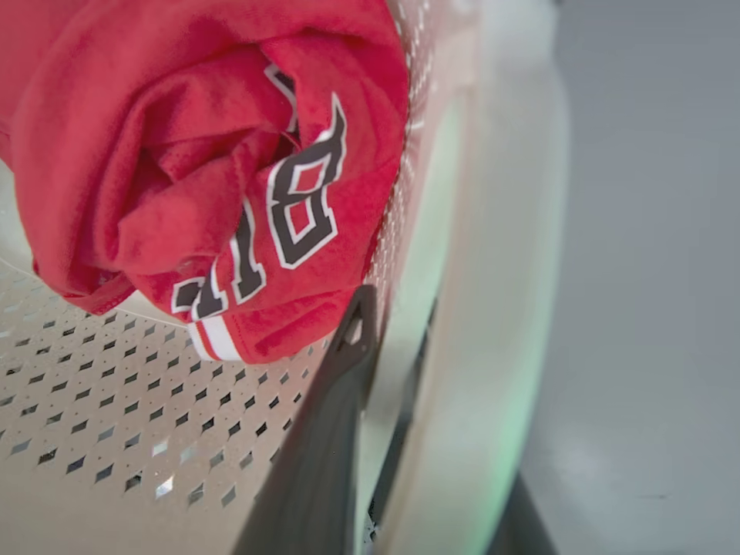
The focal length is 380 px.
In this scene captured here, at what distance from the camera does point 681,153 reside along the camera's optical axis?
352 millimetres

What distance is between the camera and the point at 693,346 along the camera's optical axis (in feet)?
1.34

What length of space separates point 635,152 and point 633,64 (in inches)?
3.15

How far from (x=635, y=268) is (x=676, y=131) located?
5.54 inches

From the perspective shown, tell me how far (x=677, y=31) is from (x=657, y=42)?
1.8 cm

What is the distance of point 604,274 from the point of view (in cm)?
40.2

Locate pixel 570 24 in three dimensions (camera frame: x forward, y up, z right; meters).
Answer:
(0.329, 0.230, 0.181)

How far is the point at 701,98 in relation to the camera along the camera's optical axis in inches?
13.08

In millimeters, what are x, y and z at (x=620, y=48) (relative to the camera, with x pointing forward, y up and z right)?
(330, 209, 229)

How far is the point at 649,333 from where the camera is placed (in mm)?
414

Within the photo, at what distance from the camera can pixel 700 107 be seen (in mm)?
335

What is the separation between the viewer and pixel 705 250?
14.86 inches

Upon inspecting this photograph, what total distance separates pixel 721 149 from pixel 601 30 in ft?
0.55

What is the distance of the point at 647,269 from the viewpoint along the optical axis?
0.39 m

